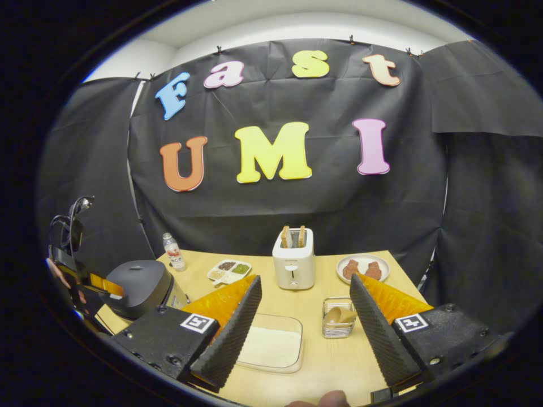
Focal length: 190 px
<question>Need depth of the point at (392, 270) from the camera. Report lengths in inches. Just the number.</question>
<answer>20.1</answer>
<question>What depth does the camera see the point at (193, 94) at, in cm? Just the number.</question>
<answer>79.1</answer>
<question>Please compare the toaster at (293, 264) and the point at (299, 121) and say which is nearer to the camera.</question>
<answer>toaster at (293, 264)</answer>
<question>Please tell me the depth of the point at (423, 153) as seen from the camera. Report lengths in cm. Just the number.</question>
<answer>66.4</answer>
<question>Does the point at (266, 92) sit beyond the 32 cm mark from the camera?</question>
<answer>yes</answer>
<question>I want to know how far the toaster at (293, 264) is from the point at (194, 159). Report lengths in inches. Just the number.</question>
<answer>30.0</answer>
